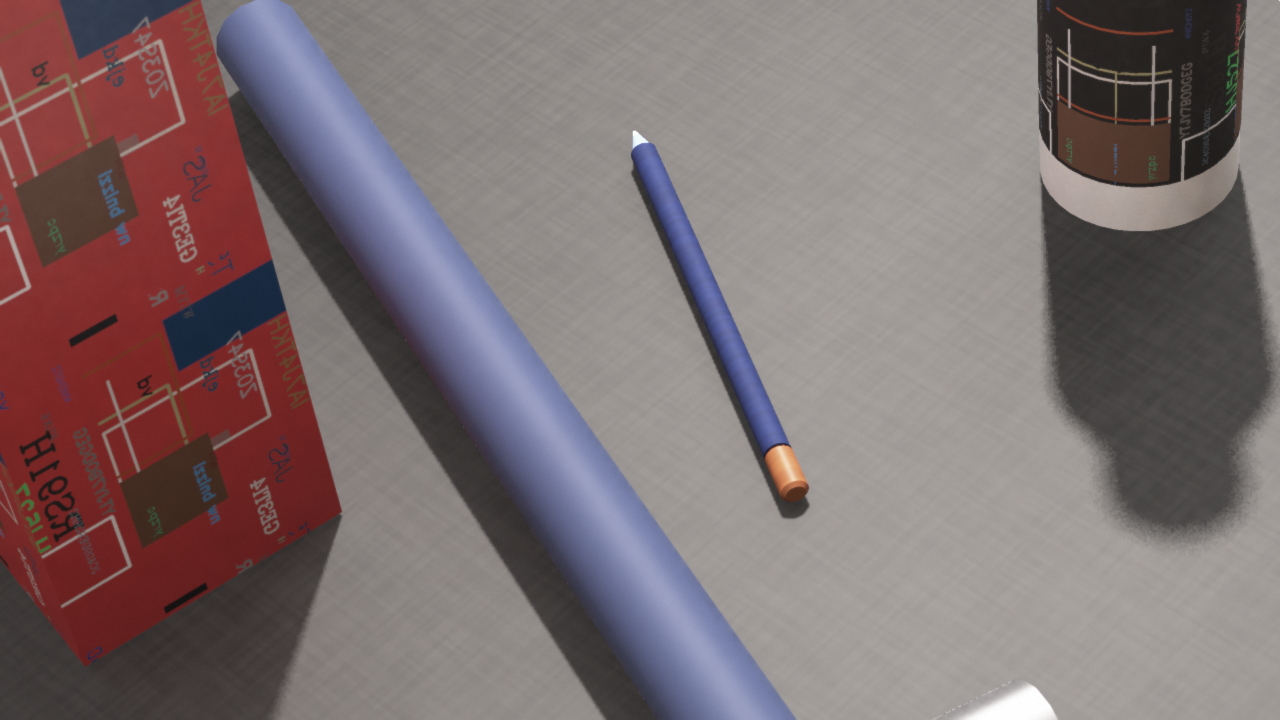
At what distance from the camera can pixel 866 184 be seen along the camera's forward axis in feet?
2.494

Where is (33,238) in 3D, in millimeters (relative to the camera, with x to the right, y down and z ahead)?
(-123, -25, 596)

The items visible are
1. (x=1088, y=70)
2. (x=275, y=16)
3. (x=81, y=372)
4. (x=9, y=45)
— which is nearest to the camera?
(x=9, y=45)

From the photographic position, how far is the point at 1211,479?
678 millimetres

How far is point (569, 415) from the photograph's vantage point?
26.88 inches

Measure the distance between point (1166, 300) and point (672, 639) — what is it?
0.168 meters

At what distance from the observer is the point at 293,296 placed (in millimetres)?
755

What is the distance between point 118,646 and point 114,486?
1.90 inches

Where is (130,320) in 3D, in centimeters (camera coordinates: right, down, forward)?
(-10.8, -0.8, 62.5)

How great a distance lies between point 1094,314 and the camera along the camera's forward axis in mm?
719

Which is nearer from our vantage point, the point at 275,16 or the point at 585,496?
the point at 585,496

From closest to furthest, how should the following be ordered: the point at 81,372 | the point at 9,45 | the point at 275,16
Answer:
1. the point at 9,45
2. the point at 81,372
3. the point at 275,16

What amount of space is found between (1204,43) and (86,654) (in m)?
0.298

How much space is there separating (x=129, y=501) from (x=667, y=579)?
0.121 m

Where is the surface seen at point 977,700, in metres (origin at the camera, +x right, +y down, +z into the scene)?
(0.070, 0.071, 0.612)

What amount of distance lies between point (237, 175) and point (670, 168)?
179 millimetres

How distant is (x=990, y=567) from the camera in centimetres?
66.8

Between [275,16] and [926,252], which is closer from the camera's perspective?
[926,252]

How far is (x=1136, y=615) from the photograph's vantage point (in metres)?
0.653

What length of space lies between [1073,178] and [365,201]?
0.582ft

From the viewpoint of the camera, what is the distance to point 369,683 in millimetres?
664

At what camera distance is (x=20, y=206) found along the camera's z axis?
1.934 ft

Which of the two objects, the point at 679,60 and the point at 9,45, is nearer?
the point at 9,45
